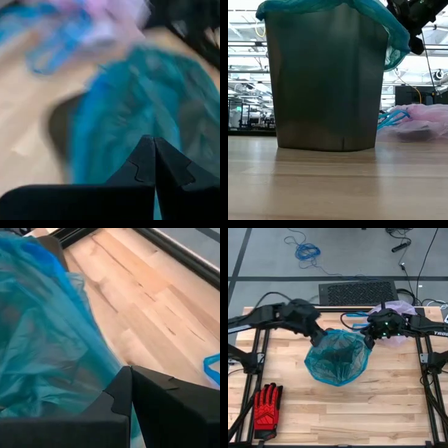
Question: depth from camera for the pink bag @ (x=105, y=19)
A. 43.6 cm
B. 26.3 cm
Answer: A

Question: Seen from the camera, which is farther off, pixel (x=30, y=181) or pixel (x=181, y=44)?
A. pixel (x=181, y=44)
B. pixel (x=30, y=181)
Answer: A

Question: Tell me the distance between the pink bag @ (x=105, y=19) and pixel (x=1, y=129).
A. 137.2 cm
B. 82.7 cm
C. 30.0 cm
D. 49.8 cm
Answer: C

